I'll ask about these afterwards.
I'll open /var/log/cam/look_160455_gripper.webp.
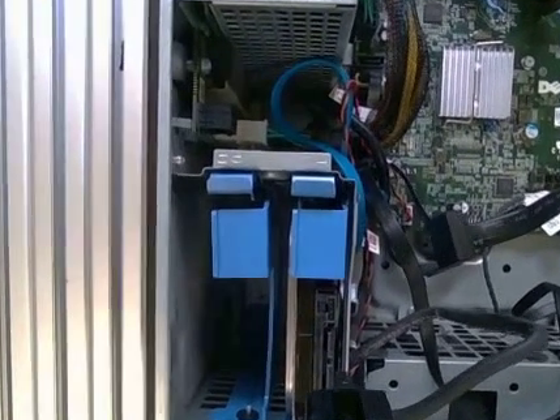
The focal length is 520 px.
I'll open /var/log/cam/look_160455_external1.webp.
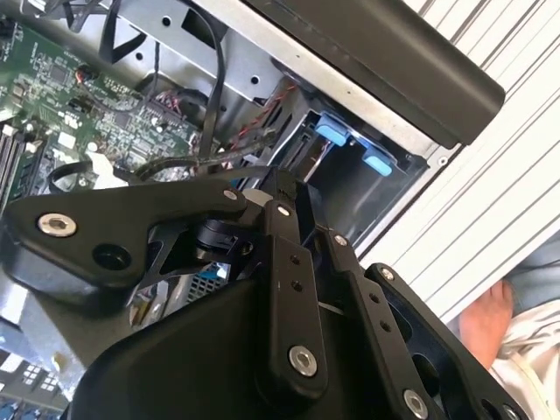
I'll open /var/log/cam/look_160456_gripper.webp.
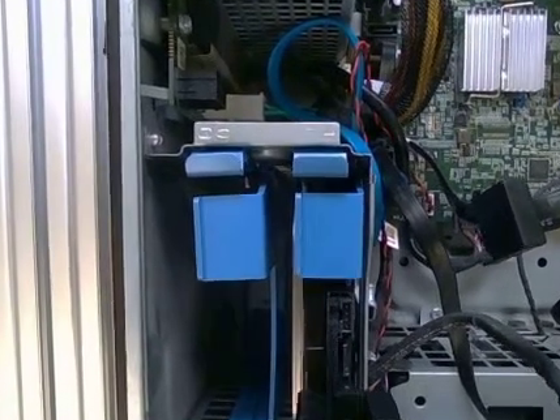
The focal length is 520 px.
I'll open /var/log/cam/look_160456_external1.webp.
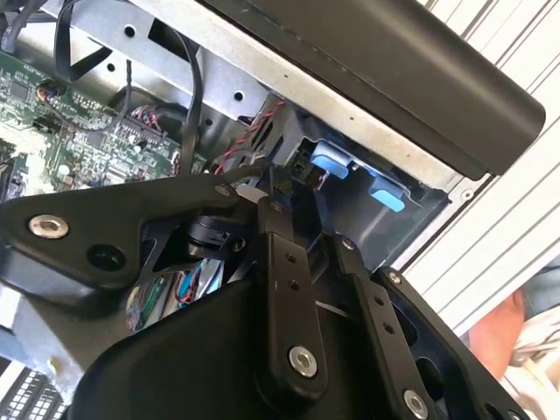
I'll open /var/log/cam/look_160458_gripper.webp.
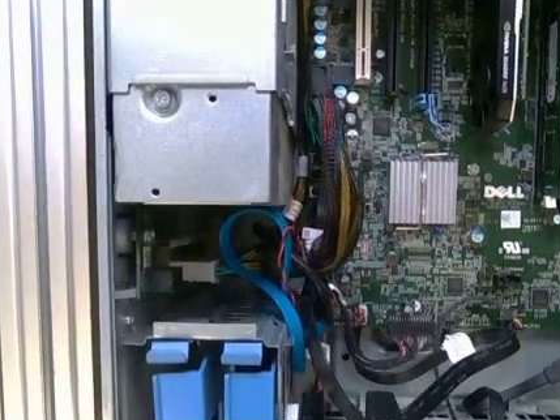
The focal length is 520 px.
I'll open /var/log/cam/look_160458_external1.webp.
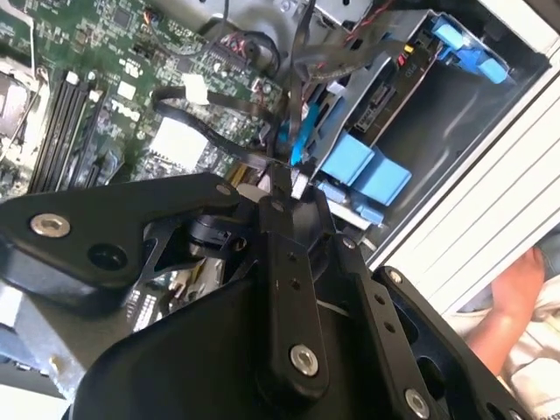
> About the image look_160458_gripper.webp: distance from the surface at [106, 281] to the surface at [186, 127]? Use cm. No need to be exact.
7cm
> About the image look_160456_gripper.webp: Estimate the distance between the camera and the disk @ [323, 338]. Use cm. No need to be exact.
16cm
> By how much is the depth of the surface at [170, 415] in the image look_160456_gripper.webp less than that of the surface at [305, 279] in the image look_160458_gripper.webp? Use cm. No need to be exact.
8cm
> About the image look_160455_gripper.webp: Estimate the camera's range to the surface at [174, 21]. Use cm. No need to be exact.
19cm
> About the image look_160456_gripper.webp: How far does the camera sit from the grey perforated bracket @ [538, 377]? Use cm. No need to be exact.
21cm
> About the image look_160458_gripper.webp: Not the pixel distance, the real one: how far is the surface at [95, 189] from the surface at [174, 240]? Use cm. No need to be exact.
6cm
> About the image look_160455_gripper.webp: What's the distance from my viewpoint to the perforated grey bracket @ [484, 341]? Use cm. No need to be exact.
28cm
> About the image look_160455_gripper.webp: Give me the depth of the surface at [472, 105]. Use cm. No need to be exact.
32cm
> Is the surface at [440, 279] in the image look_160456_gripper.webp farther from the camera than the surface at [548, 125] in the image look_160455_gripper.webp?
no
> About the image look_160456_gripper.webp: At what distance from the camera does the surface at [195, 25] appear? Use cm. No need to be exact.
18cm
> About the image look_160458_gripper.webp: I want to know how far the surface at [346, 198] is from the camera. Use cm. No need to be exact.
26cm
